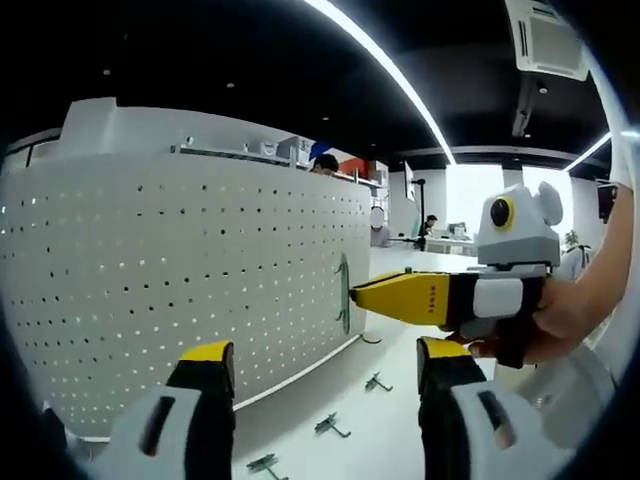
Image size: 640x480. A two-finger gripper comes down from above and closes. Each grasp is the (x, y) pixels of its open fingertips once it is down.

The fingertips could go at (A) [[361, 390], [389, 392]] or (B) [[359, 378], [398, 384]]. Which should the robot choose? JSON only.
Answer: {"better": "B", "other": "misses"}

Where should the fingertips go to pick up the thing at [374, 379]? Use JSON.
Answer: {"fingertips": [[364, 379], [390, 382]]}

